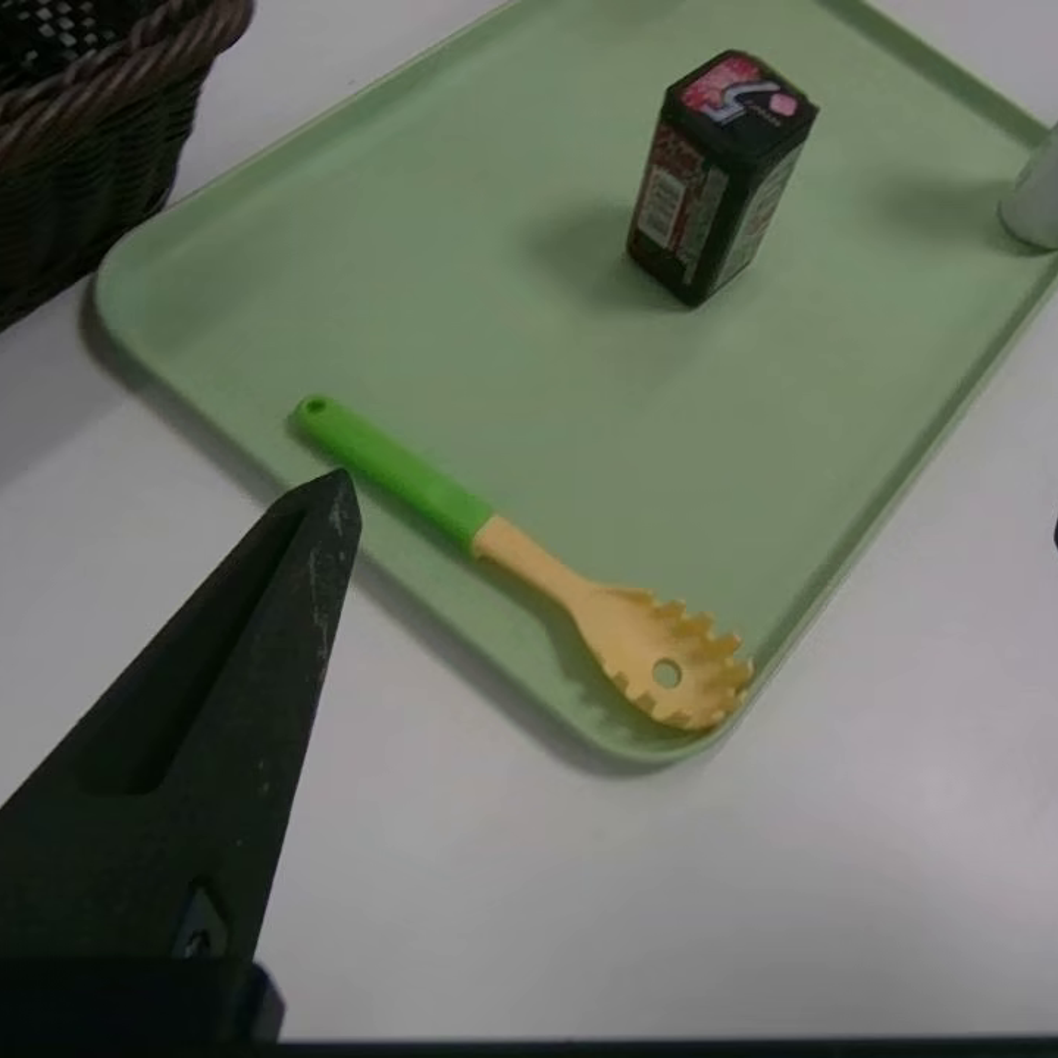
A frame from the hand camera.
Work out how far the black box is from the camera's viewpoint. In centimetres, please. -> roughly 31.4 centimeters
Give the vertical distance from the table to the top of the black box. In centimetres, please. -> roughly 8.0 centimeters
